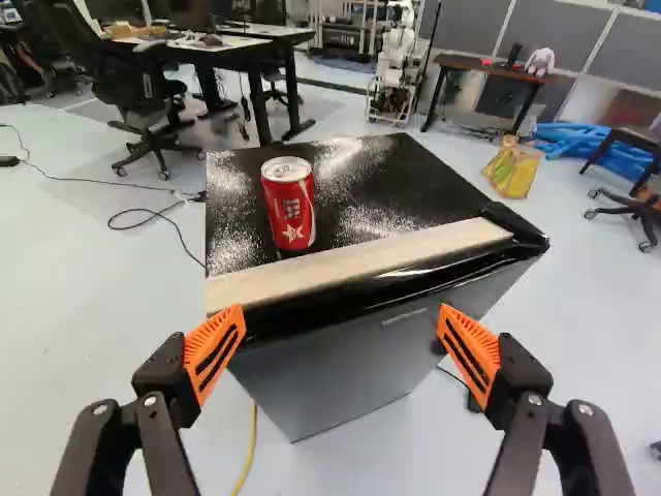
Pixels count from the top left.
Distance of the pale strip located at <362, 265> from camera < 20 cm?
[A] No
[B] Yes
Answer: A
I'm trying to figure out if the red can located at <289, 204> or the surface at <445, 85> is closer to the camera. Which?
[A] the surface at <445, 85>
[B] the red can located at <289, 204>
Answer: B
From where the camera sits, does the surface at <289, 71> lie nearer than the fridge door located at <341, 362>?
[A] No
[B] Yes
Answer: A
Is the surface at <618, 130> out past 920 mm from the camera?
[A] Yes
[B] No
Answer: A
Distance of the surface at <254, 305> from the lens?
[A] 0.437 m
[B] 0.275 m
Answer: B
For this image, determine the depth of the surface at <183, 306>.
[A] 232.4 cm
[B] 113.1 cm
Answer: B
